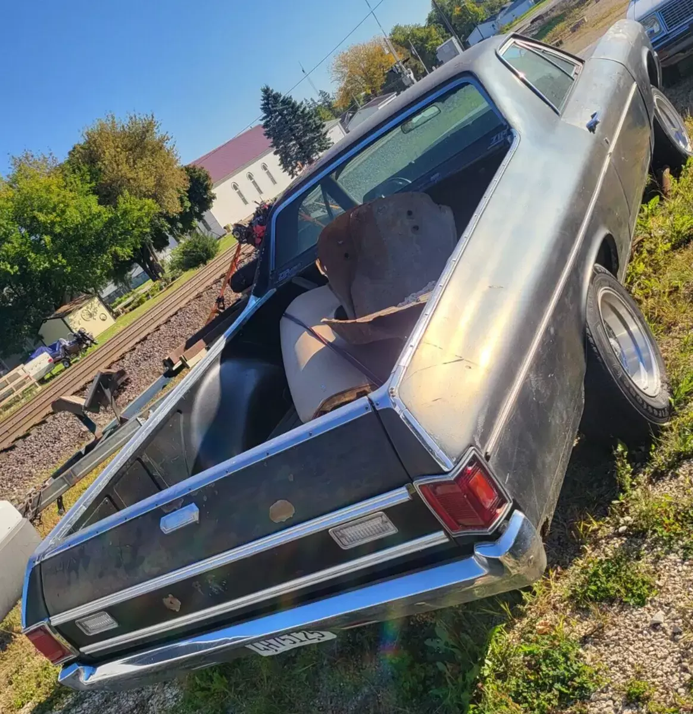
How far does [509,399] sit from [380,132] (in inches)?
89.4

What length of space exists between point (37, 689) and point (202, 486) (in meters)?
2.63

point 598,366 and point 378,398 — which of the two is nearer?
point 378,398

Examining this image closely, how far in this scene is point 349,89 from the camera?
254 ft

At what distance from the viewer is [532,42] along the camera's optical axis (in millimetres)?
3883

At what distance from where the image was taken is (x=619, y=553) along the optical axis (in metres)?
2.19

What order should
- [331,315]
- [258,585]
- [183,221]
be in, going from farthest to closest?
[183,221] → [331,315] → [258,585]

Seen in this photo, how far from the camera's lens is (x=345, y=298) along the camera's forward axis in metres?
3.14

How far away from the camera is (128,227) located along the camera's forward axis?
34.9 metres

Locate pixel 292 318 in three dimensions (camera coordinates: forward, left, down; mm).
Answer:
(3133, 288, -206)

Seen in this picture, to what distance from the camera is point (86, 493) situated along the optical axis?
2752 millimetres

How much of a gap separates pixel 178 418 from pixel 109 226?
35144mm

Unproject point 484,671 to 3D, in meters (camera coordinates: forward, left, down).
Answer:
(2.07, -0.48, 1.10)

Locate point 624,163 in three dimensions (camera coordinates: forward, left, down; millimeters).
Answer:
(3230, -1512, -1055)

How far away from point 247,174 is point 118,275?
2167 cm

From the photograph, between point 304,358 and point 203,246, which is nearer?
point 304,358

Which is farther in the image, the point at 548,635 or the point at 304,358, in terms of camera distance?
the point at 304,358

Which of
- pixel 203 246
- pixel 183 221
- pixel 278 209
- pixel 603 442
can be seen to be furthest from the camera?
pixel 183 221

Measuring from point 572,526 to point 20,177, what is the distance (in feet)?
133

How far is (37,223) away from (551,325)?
121 feet

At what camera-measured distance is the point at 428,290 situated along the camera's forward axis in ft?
8.83

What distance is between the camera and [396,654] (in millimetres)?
2396

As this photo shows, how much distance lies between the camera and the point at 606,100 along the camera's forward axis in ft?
11.1
